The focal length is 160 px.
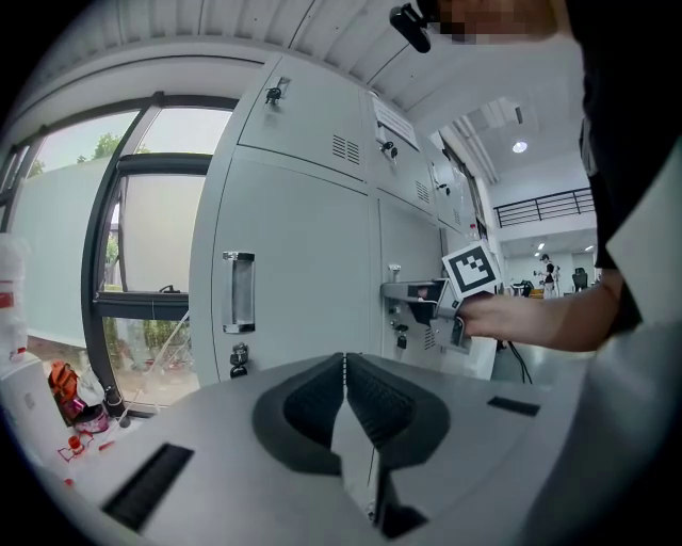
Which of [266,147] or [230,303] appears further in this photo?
[266,147]

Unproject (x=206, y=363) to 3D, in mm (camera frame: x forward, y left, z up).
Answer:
(155, 176, -116)

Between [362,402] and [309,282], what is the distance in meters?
0.18

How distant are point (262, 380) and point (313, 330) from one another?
0.580 ft

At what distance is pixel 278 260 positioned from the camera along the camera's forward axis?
220 mm

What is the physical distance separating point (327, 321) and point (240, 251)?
0.17m

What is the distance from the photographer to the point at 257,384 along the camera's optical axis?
0.205 ft

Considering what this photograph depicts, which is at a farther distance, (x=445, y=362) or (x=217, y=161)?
(x=445, y=362)

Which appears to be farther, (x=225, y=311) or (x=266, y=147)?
(x=266, y=147)

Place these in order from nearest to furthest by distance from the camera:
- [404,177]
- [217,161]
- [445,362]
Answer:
[217,161], [404,177], [445,362]

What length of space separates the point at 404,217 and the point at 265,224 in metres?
0.33

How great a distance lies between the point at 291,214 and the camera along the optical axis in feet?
0.77

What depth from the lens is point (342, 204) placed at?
0.937 ft

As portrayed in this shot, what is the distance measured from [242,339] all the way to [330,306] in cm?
14.0

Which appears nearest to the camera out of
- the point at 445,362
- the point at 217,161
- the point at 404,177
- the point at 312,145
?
the point at 217,161

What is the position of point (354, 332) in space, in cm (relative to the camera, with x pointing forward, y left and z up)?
(28.0, -2.2, -10.6)

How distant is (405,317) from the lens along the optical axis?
14.09 inches

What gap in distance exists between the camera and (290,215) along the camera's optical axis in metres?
0.23

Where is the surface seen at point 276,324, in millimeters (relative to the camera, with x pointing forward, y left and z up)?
(212, 92, -72)

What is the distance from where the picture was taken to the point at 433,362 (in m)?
0.43

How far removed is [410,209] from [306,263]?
0.33 metres

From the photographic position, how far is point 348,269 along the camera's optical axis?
0.928 ft

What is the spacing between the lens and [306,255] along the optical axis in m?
0.24
